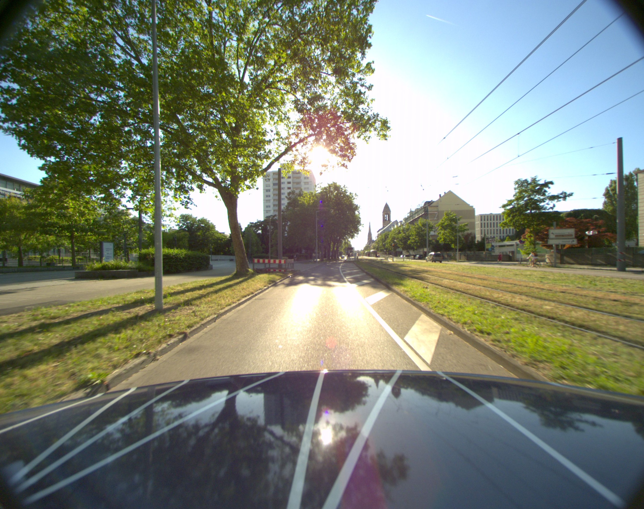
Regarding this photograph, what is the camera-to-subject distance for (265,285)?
11.0 meters

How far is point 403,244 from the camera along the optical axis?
259 feet

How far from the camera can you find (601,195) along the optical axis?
2687 inches

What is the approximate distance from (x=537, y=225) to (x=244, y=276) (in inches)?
1236

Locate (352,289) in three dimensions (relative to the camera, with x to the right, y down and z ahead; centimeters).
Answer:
(135, 149, 1038)

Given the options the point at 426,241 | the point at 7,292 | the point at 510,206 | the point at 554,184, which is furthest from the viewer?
the point at 426,241

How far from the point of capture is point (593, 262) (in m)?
23.3

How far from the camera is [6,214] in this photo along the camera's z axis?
17671 mm

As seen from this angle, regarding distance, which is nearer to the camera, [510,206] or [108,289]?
[108,289]

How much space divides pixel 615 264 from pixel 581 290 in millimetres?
17188

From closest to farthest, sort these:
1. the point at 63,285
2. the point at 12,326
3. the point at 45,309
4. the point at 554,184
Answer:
the point at 12,326 < the point at 45,309 < the point at 63,285 < the point at 554,184

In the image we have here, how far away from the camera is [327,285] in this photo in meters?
11.6

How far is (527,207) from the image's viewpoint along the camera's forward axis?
2518 centimetres

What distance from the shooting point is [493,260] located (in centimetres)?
4005

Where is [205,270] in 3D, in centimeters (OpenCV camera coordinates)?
(-1014, 115, 1940)

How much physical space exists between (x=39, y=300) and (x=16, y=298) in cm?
118

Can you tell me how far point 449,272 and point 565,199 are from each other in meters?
19.7

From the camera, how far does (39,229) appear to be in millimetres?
17555

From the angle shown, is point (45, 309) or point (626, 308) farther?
point (45, 309)

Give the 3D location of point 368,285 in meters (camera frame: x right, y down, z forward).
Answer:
(2.24, 1.42, 11.23)

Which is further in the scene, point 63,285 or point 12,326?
point 63,285

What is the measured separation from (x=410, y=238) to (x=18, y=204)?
265 feet

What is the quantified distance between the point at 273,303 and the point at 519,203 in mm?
31810
